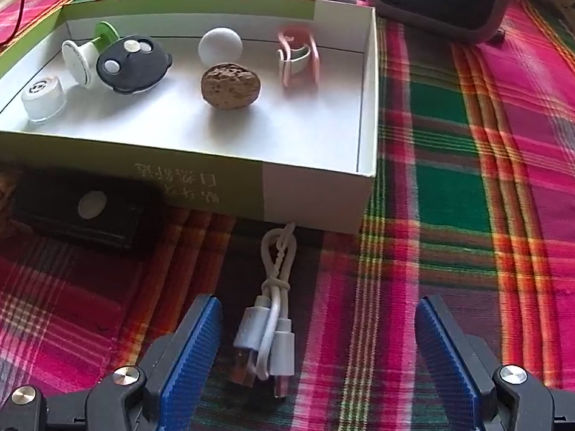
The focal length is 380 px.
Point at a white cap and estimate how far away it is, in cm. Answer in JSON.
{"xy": [43, 99], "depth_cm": 16.3}
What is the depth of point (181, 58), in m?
0.214
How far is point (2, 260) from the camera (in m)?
0.124
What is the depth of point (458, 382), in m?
0.075
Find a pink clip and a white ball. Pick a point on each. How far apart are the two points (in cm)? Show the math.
Pink clip: pixel (299, 47), depth ≈ 20.6 cm
White ball: pixel (221, 47), depth ≈ 19.5 cm
Difference in the image plane ≈ 4.4 cm
Depth difference = 20.6 - 19.5 = 1.1 cm
Straight-line distance = sqrt(difference in the image plane^2 + depth difference^2) = sqrt(4.4^2 + 1.1^2) = 4.5 cm
